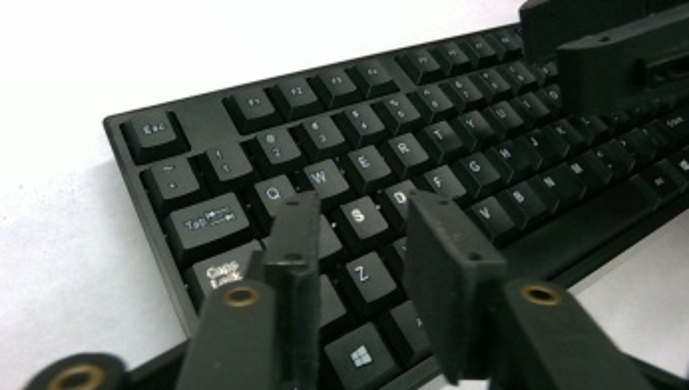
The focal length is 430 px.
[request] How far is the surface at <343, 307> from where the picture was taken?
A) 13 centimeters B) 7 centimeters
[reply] A
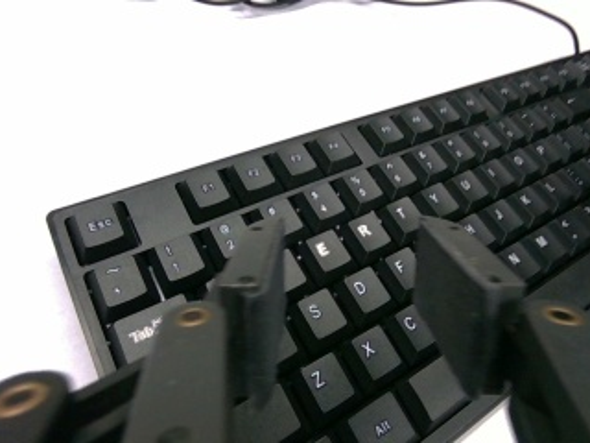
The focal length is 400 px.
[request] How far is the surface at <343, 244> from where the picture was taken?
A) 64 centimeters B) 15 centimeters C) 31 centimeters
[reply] B
